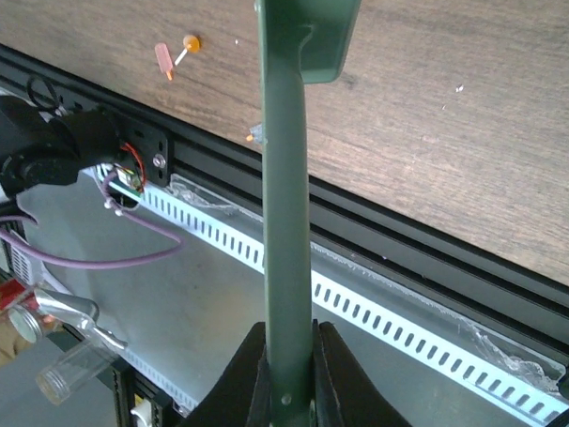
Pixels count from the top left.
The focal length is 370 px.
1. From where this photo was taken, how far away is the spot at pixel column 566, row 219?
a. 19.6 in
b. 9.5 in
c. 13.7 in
b.
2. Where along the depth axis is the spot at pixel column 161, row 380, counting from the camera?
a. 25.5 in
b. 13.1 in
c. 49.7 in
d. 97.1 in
a.
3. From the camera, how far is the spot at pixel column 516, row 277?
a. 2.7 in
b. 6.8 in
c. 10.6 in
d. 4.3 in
c.
